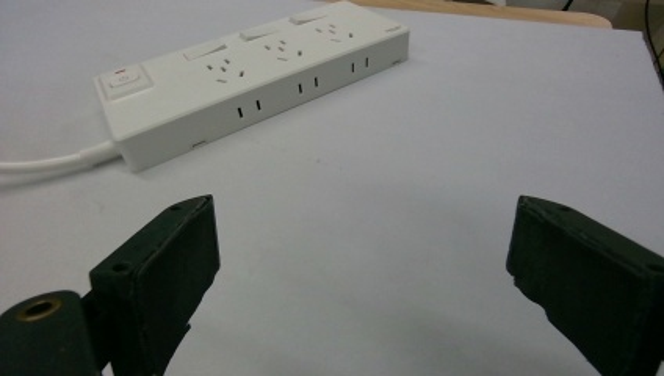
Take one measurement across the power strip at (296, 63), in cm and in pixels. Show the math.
True size ≈ 21.1 cm
Opposite edges: (108, 126), (407, 26)
Size in the image = sqrt((407 - 108)^2 + (126 - 26)^2) = 315 px
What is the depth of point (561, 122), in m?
0.204
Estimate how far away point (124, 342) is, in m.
0.060
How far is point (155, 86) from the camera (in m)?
0.215
